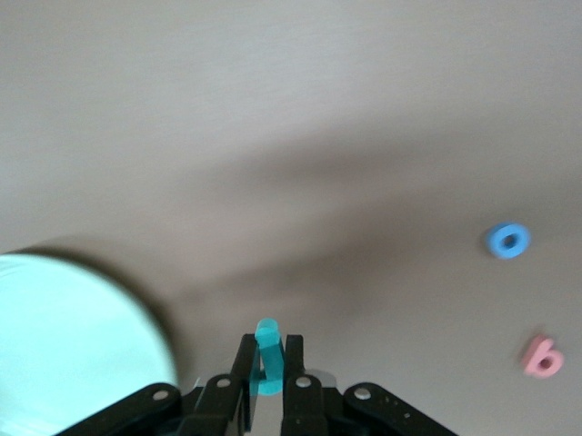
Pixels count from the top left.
In camera coordinates, the spot at pixel 144,54 has a depth of 21.9 cm.
The camera sees the spot at pixel 197,46 at a depth of 21.7 cm.
From the viewpoint of this photo, the spot at pixel 550,418 is 29.7 cm away.
In this image, the depth of the spot at pixel 569,377 is roughly 28.5 cm.
